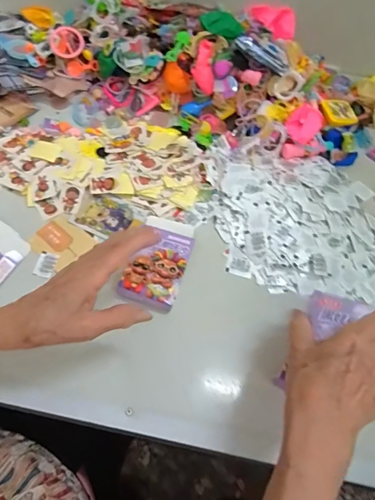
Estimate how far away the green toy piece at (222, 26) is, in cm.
54.9
